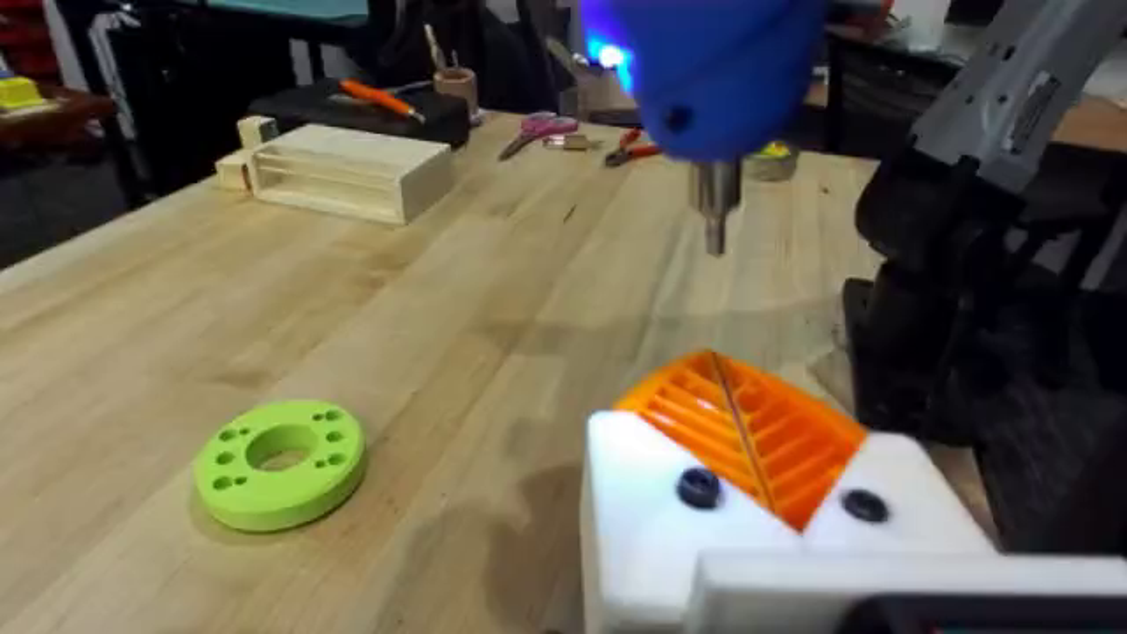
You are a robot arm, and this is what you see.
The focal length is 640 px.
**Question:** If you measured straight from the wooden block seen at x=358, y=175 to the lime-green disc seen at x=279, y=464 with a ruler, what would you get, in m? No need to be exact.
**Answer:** 0.37 m.

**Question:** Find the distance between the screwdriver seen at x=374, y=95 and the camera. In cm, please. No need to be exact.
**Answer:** 79 cm.

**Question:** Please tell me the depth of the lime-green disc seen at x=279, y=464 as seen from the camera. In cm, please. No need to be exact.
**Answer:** 37 cm.

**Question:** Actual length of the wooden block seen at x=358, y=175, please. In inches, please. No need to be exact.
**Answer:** 8 in.

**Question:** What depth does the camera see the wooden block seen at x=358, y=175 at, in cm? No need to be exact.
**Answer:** 65 cm.

